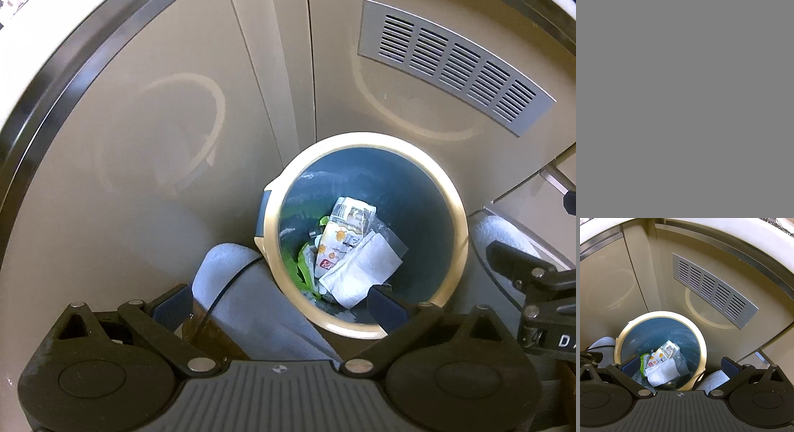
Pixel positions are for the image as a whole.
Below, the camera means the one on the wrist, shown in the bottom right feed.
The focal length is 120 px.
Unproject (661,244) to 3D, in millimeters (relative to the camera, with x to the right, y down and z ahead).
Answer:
(-49, -158, 198)

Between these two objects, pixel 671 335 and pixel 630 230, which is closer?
pixel 630 230

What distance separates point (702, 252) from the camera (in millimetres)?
152

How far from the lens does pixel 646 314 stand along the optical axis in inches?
11.76

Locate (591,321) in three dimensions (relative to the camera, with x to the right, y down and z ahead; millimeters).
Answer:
(-267, -13, 271)

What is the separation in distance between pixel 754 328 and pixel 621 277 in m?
0.290

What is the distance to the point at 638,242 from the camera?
0.672 feet

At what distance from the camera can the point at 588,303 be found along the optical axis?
0.228 meters

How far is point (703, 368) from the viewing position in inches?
9.21

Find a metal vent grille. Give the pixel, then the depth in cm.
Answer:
(713,292), 19.1 cm

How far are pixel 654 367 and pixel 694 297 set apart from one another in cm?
23.3

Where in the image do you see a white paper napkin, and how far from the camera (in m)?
(662, 373), 0.319 m

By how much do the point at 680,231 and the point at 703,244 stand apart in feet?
0.141

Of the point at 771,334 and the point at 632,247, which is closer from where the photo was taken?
the point at 771,334

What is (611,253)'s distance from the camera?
183 mm

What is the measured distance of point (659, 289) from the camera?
13.30 inches

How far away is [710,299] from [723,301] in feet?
0.098

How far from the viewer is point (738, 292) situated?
0.502 ft

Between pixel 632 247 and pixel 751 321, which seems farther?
pixel 632 247
